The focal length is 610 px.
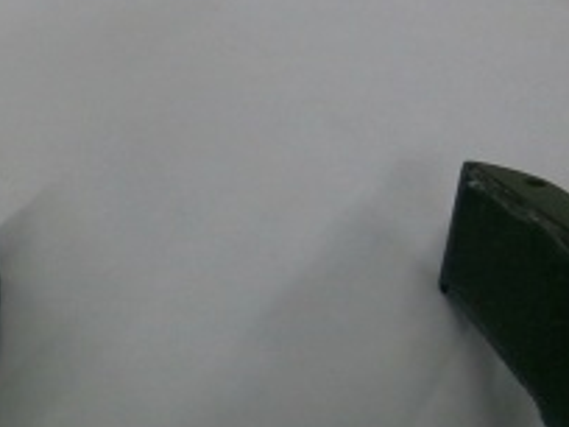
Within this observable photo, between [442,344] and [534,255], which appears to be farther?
[442,344]

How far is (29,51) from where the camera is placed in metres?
0.118

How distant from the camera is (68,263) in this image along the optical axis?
10.0 centimetres

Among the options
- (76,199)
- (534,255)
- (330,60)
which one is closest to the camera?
(534,255)

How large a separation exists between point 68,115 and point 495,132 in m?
0.080

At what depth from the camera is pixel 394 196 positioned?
117 mm

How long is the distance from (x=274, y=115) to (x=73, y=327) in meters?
0.056

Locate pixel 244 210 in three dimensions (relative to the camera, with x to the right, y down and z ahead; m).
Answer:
(-0.008, -0.001, 0.110)

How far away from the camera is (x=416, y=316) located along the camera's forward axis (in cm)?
10.8

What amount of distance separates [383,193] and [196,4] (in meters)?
0.057

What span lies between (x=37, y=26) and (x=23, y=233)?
0.157 ft

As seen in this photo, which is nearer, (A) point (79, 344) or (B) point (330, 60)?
(A) point (79, 344)

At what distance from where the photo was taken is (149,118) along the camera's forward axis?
11.5 centimetres

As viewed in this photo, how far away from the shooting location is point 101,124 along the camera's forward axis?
4.46 inches

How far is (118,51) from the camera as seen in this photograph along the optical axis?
4.77 inches

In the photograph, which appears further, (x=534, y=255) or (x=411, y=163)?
(x=411, y=163)

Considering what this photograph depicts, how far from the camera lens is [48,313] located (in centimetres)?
9.6

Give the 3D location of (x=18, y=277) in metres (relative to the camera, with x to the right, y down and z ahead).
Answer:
(-0.045, 0.011, 0.098)

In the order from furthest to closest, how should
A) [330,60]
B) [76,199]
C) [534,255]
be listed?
1. [330,60]
2. [76,199]
3. [534,255]

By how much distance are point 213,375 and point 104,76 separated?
2.47 inches

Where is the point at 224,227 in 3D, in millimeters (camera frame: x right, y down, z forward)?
(-11, 2, 108)

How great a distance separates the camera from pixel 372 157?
0.120 m
